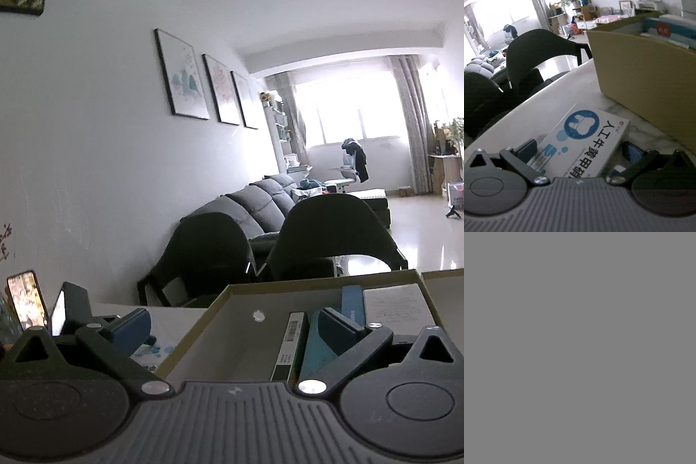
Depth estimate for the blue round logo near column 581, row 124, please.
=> 143 millimetres
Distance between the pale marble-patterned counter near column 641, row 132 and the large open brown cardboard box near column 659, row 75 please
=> 85 millimetres
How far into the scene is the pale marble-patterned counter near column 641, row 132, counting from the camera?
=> 168 millimetres
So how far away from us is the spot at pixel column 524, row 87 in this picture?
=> 818 millimetres
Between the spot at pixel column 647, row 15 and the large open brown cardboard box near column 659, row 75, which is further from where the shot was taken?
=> the spot at pixel column 647, row 15
